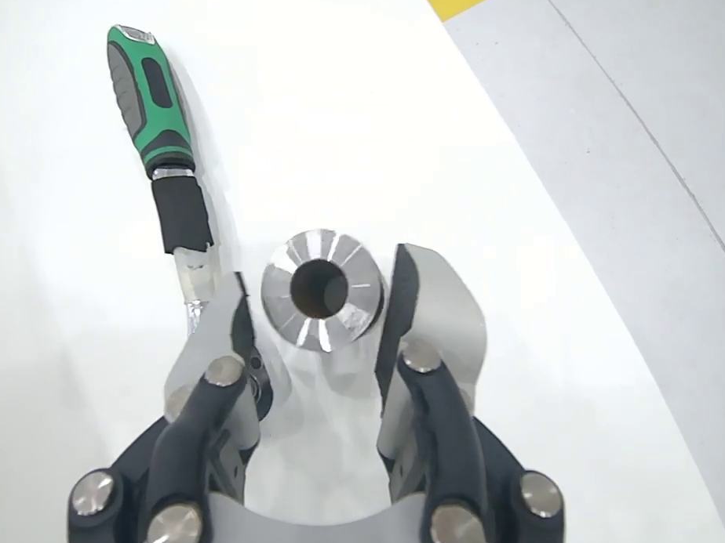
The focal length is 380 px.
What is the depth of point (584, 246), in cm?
68.5
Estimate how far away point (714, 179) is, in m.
0.657
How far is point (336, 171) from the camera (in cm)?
18.1
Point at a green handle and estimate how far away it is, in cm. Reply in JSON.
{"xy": [147, 95], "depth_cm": 17.0}
